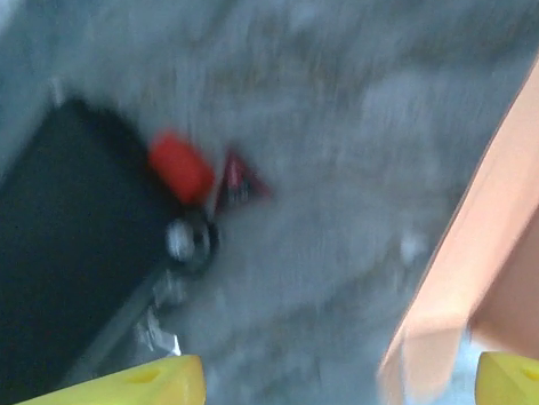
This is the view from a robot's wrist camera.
Q1. The red block seen at (179,164) gets reached by a sideways scan starting at the image centre if the scan goes which way, left or right?
A1. left

Q2. Measured horizontally, which side edge of the photo is a longer distance from the red block seen at (179,164): right or left?
A2. right

